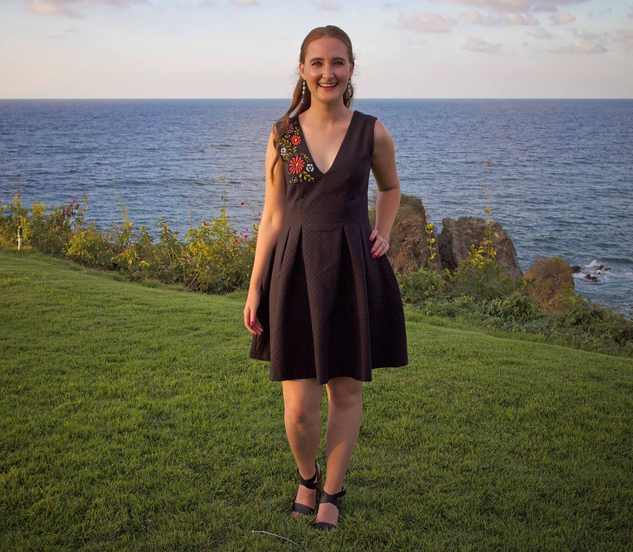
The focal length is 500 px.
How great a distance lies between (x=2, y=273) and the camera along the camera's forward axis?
5961 millimetres

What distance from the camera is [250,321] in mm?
2326

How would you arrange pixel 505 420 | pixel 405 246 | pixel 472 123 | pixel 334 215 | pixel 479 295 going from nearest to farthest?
pixel 334 215 → pixel 505 420 → pixel 479 295 → pixel 405 246 → pixel 472 123

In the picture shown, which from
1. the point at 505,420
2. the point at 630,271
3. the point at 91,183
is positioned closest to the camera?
the point at 505,420

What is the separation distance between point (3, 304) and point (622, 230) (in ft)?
71.1

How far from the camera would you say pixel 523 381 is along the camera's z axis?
3.86 meters

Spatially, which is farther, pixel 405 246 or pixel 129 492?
pixel 405 246

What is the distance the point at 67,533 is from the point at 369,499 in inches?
54.6

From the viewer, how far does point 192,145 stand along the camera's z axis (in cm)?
4588

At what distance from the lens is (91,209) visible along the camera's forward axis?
21.4 meters

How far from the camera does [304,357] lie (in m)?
2.19

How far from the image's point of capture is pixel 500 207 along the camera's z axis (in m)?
23.5

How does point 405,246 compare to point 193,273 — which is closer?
point 193,273

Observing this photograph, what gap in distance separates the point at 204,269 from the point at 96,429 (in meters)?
4.07

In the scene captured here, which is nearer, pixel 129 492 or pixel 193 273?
pixel 129 492

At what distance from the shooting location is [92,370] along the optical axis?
377 centimetres

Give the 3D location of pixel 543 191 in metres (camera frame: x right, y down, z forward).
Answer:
(12.78, -4.76, 28.05)

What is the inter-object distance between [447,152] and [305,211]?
43.1 meters

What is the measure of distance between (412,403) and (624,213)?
24.2m

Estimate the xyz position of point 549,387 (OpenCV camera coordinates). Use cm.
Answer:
(177, 84, 379)

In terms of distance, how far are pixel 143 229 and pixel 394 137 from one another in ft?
158

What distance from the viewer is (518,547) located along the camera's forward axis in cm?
217

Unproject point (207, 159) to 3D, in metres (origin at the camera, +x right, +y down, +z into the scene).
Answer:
(-8.01, -8.59, 36.72)
